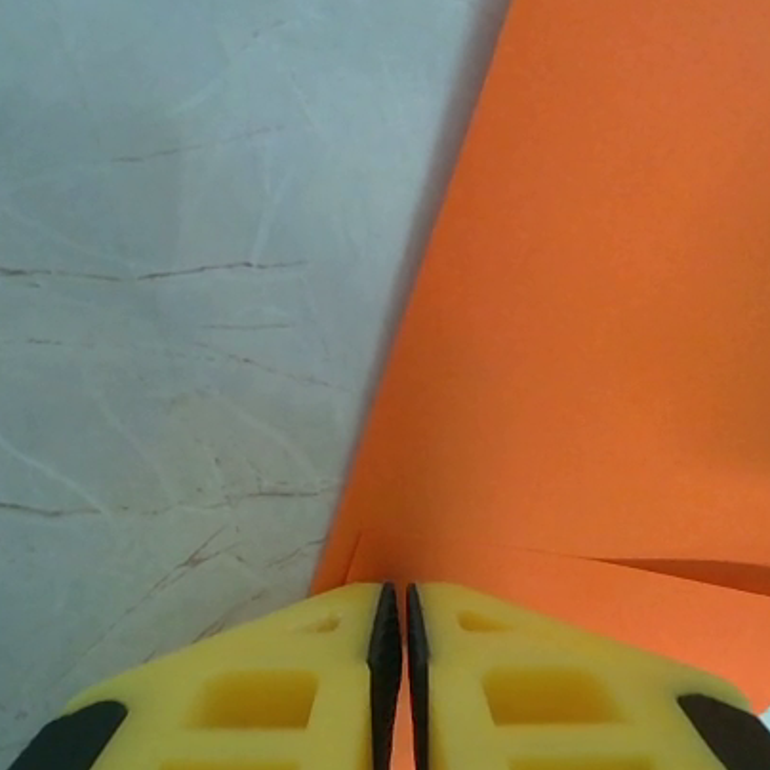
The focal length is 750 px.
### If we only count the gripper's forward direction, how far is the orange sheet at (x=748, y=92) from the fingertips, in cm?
4.1 cm

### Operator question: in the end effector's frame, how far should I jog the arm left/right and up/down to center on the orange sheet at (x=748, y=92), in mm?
50 mm right / 57 mm up

